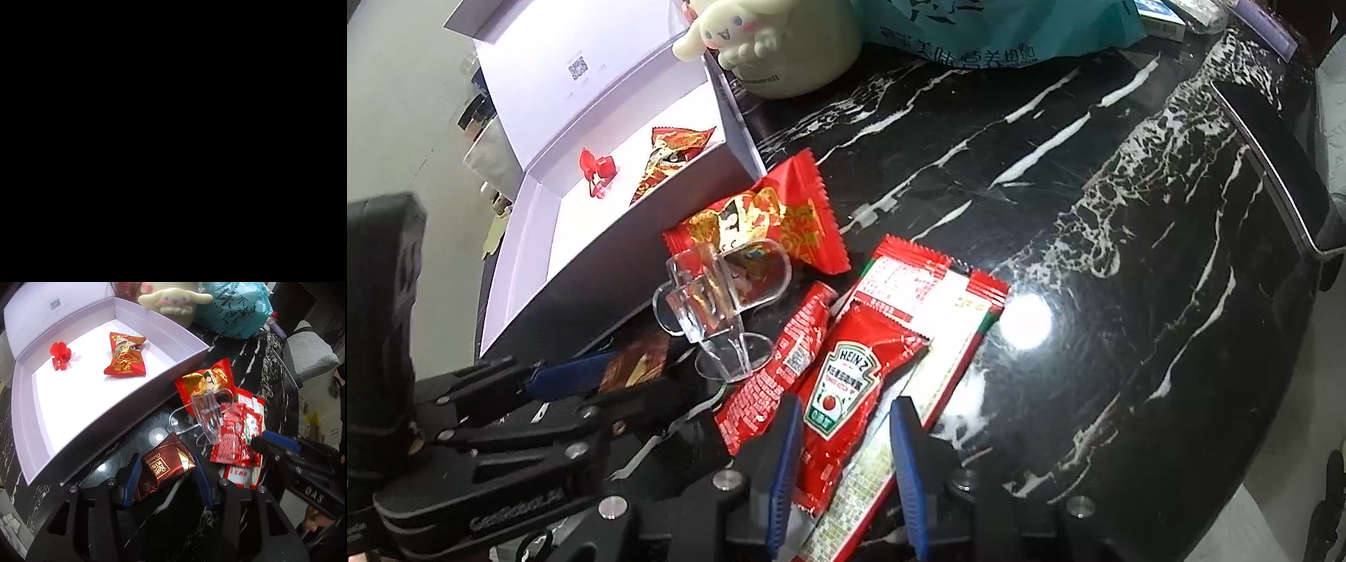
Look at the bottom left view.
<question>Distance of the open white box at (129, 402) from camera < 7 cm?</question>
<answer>No</answer>
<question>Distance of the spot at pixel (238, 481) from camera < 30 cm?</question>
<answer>Yes</answer>
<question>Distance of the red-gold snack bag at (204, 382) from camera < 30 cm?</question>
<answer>Yes</answer>
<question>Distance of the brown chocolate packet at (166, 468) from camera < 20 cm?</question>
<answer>Yes</answer>
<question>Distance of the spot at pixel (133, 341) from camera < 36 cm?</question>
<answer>Yes</answer>
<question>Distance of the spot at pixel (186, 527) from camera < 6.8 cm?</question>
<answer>No</answer>
